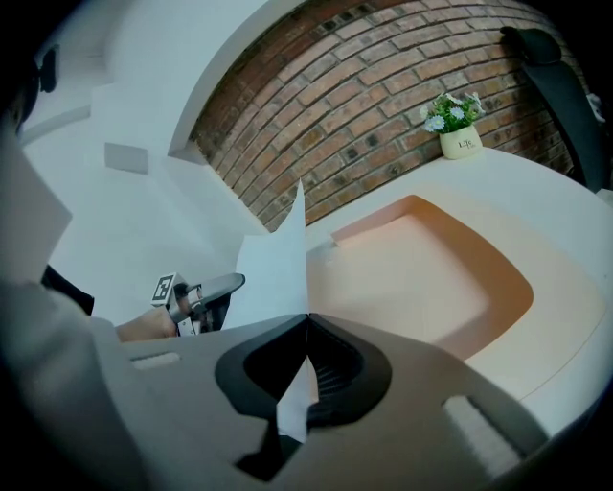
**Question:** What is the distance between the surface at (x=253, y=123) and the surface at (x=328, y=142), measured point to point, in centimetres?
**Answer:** ~28.6 centimetres

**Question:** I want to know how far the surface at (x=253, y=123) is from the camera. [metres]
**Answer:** ~0.419 metres

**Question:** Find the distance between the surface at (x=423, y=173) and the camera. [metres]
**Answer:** ~0.337 metres

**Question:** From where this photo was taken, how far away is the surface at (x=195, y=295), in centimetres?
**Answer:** ~19.7 centimetres

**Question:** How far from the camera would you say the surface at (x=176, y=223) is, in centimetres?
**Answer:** ~50.3 centimetres

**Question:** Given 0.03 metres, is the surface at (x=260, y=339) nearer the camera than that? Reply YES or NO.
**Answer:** NO

